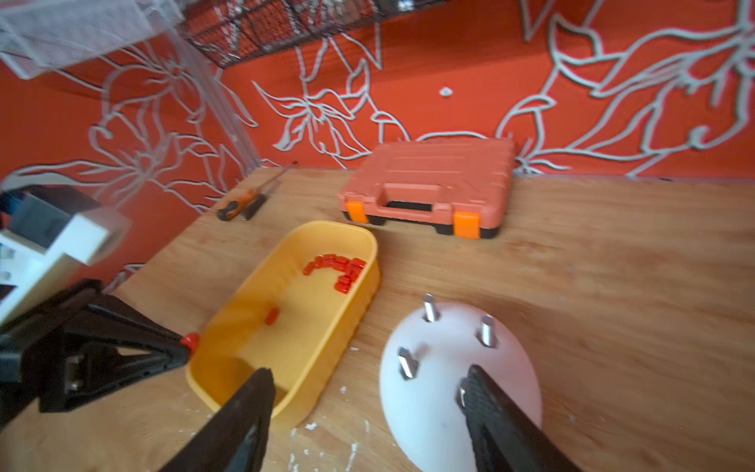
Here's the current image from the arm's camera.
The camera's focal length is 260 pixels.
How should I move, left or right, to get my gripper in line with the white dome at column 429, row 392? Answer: right
